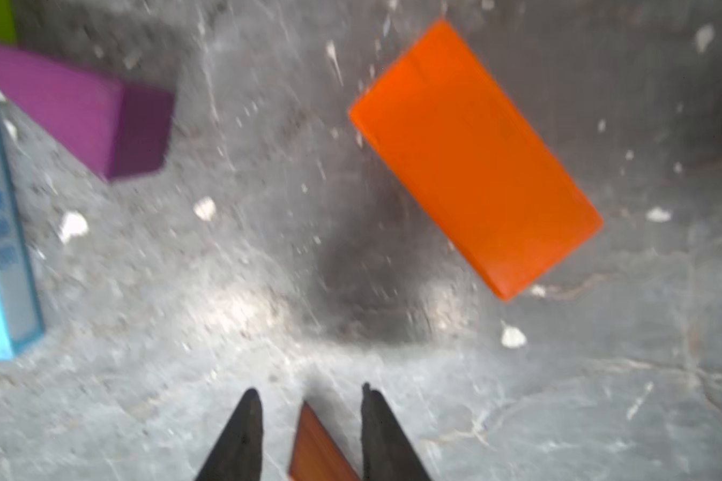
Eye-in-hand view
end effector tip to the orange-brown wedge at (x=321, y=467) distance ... 4.4 centimeters
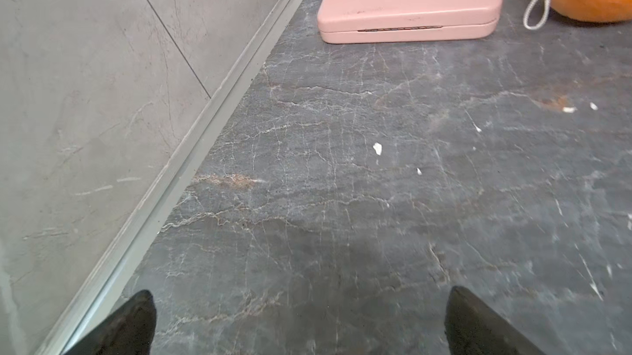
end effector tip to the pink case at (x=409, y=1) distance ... 26.1 centimeters
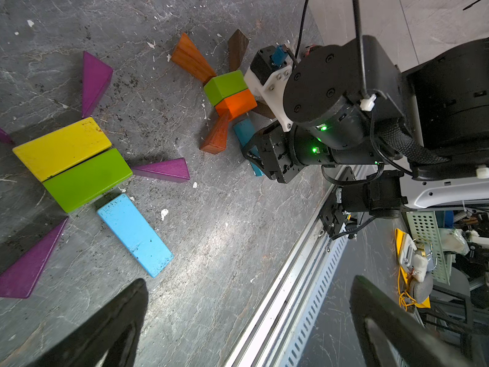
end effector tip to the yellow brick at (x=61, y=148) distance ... 19.1 centimeters
